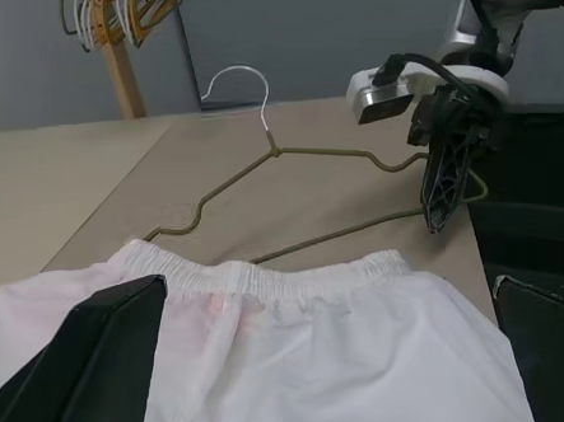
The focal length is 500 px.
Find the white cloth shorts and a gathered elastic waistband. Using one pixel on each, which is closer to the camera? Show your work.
White cloth shorts: at (335, 407), depth ≈ 27.7 cm
Gathered elastic waistband: at (139, 258), depth ≈ 40.0 cm
Compare the depths: 27.7 < 40.0
Closer to the camera: white cloth shorts
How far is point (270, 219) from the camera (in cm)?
47.0
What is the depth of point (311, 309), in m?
0.34
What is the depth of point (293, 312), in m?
0.34
